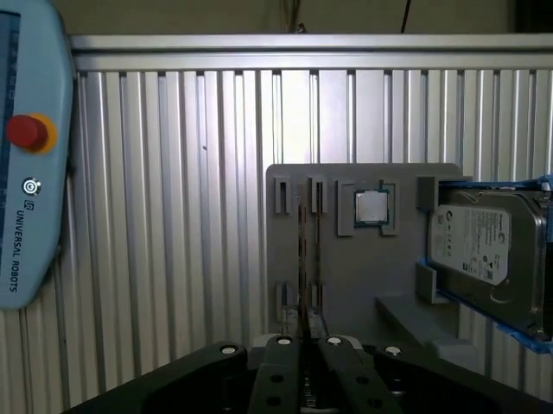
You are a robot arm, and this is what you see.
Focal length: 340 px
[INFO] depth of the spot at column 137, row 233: 36.2cm.
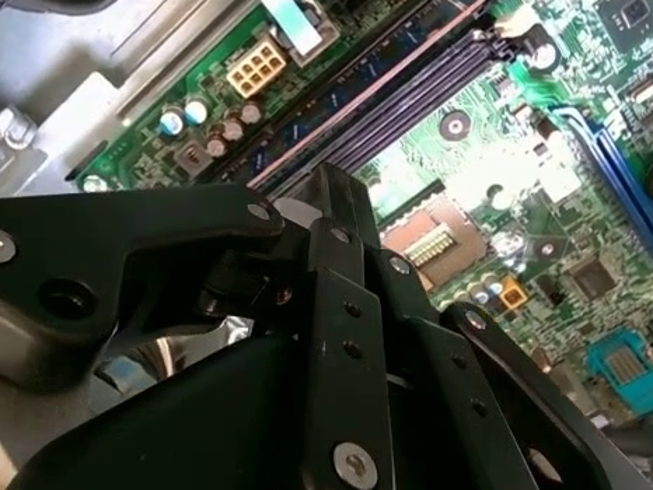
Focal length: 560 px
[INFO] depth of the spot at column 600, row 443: 9.6cm.
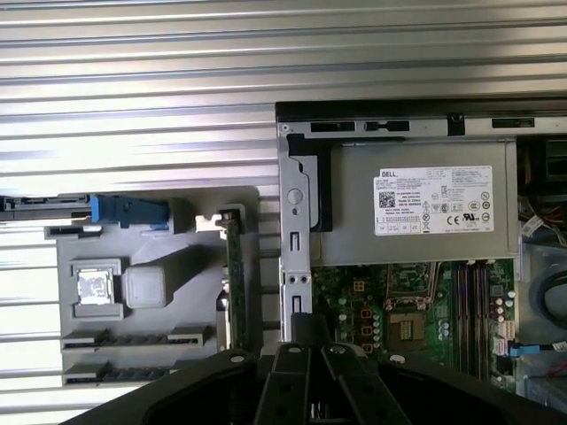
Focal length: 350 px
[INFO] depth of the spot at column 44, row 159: 37.8cm.
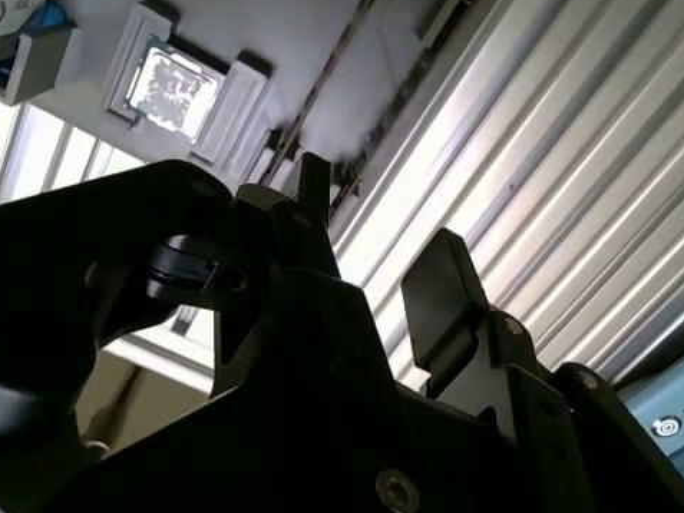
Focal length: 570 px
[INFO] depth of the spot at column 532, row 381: 9.6cm.
